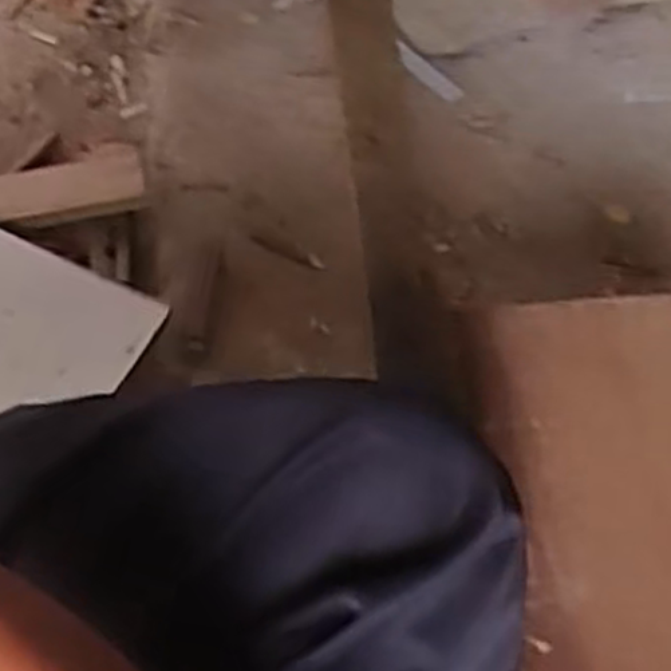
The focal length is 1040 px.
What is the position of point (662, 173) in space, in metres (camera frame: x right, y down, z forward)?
(0.297, -0.149, 0.944)

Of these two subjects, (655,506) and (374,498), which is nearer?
(374,498)

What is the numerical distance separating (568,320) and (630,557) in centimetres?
13.5

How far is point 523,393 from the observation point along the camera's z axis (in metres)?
0.55

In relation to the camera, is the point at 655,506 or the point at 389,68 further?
the point at 389,68

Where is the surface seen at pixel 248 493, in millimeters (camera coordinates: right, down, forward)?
(-30, 53, 350)

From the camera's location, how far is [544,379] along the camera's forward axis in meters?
0.55

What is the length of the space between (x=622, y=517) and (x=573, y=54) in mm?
654

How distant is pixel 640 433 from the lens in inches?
21.31

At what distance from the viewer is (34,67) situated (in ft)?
3.46

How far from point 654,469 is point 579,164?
1.589 feet

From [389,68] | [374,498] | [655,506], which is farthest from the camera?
[389,68]

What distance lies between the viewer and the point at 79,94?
104.1cm

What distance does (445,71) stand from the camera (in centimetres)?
103.5

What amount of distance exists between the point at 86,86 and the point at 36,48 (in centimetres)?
8.1

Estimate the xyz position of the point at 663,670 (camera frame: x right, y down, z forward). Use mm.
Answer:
(146, 148, 469)

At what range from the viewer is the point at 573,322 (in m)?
0.57

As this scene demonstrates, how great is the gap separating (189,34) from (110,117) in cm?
11.6

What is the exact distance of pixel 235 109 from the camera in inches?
39.01

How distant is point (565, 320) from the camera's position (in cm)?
57.1

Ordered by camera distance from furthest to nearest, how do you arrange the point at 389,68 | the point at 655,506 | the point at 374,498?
1. the point at 389,68
2. the point at 655,506
3. the point at 374,498

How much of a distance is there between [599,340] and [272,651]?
0.30 m
